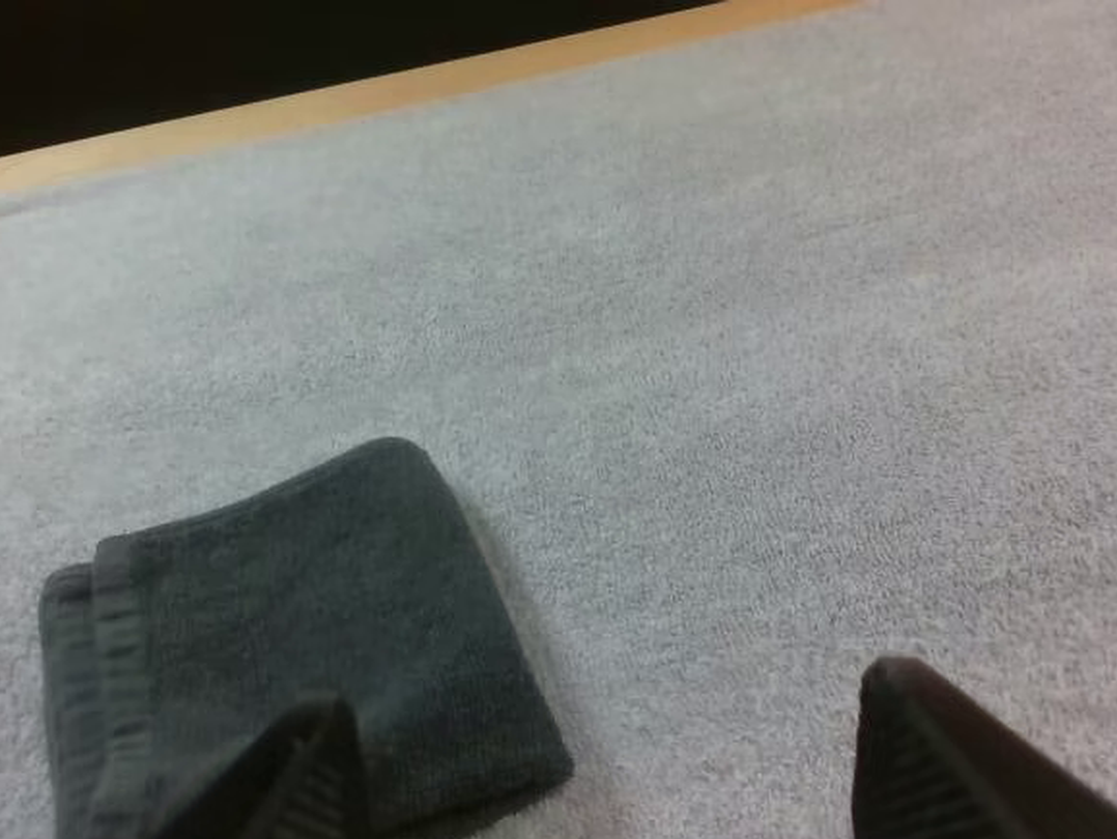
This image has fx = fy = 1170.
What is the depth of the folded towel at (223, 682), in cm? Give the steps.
Real size ≈ 14.5 cm
Opposite edges: (47, 734), (504, 602)
Apparent size = √((504 − 47)² + (734 − 602)²) = 476 px
Depth = focal length × real size ÷ apparent size = 1170 × 14.5 ÷ 476 = 35.6 cm
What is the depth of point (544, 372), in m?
0.479
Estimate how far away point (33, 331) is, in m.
0.563
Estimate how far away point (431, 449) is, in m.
0.460
